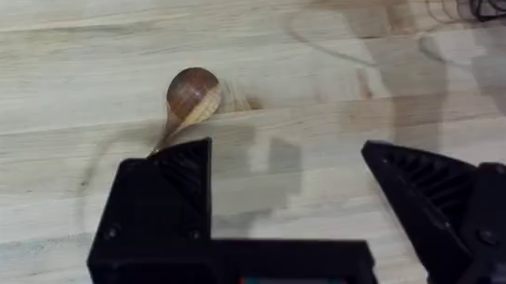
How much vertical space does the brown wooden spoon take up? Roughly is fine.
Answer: 24 mm
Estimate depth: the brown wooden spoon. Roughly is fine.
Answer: 444 mm
